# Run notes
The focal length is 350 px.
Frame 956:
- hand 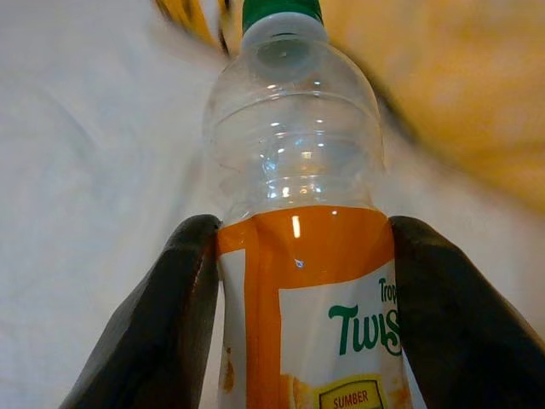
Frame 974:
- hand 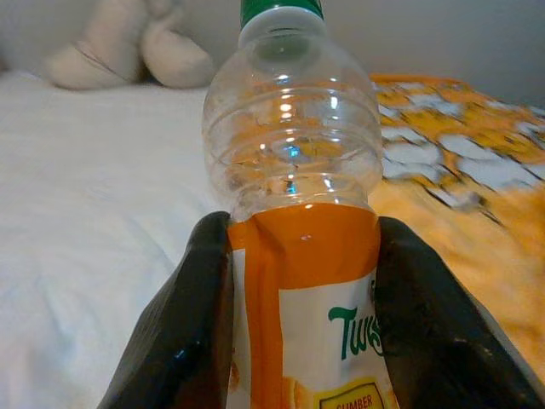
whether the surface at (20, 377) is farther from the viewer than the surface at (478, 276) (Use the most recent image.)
no
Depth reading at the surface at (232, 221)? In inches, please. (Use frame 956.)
3.4 inches
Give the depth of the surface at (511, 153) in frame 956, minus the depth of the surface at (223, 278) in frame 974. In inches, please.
2.8 inches
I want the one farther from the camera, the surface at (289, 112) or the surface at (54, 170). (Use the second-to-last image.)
the surface at (54, 170)
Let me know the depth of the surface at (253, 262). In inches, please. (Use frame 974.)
3.1 inches
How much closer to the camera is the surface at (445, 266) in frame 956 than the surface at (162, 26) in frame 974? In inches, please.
34.9 inches
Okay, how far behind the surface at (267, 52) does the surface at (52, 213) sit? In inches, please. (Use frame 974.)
12.6 inches
